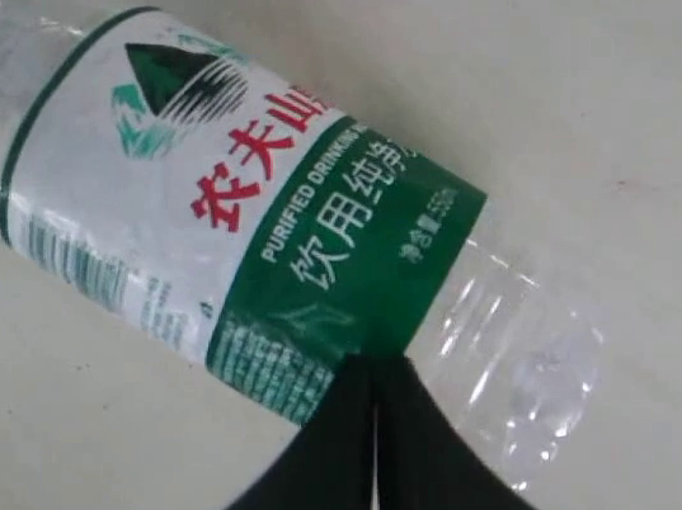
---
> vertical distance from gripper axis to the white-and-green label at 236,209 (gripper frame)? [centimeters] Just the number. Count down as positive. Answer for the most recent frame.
-3
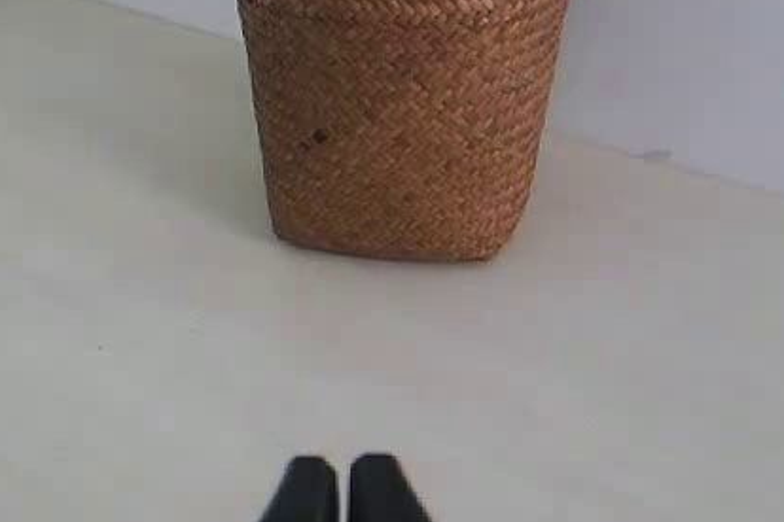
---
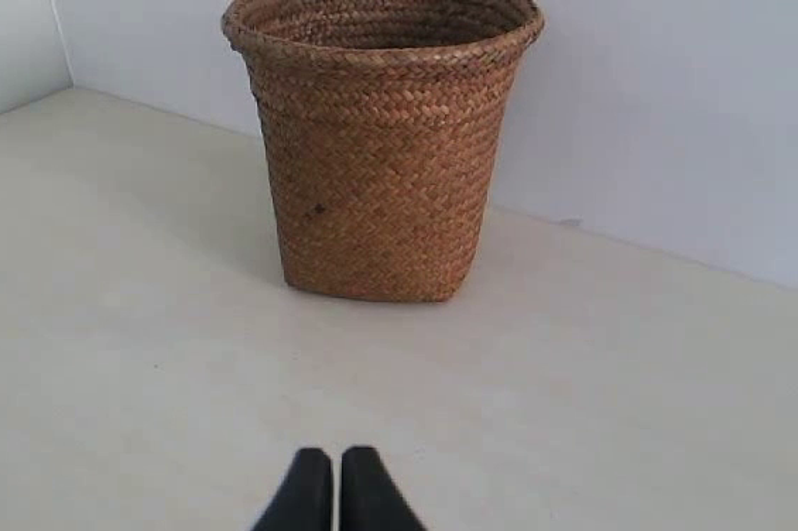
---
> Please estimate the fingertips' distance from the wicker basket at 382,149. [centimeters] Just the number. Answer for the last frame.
44
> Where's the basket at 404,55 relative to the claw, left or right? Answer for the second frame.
right
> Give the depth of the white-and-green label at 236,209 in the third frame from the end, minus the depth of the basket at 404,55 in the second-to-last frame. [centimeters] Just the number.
-41
